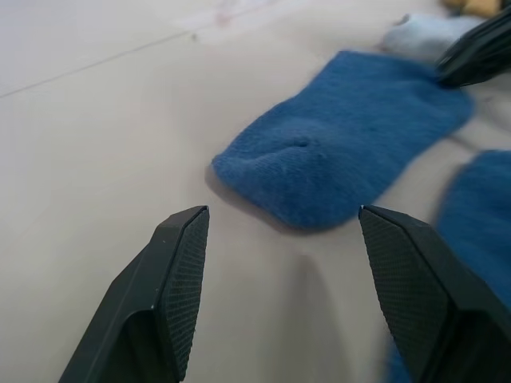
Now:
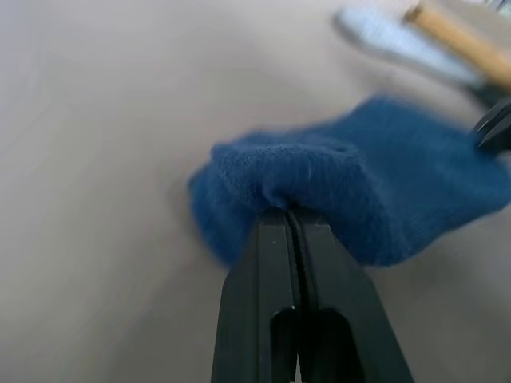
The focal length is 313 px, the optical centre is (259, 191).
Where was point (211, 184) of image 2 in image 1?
moved
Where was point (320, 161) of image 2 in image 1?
moved
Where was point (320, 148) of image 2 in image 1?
moved
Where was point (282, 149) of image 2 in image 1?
moved
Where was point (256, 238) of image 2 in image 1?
on the gripper
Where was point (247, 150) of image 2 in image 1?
moved
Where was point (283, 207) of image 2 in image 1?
moved
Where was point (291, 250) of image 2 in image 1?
on the gripper
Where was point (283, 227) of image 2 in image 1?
on the gripper
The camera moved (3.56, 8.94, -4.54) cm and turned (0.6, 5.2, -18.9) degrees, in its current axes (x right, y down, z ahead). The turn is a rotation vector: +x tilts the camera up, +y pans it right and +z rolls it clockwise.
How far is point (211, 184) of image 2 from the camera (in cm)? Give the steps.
In image 1: it moved, so can't triangulate
Depth ≈ 11.7 cm
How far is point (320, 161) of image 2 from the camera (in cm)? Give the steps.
In image 1: it moved, so can't triangulate
Depth ≈ 8.9 cm
